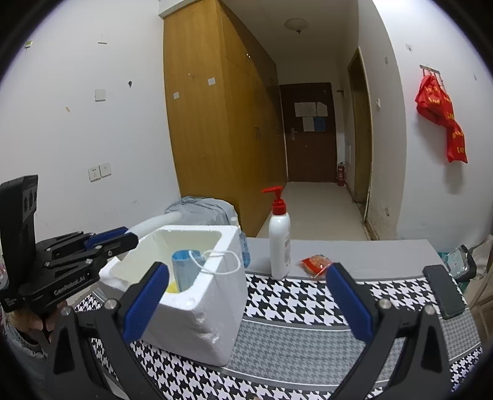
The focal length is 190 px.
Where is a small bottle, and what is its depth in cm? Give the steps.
Pixel: (279, 224)
Endpoints: (268, 234), (290, 231)
Size in the image = √((290 - 268)² + (234 - 231)²) = 22 px
Physical size ≈ 4.3 cm
Depth = focal length · physical size / size in the image = 190 · 4.3 / 22 = 37.1 cm
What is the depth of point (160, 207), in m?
1.479
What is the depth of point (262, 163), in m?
2.222
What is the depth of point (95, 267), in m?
0.115
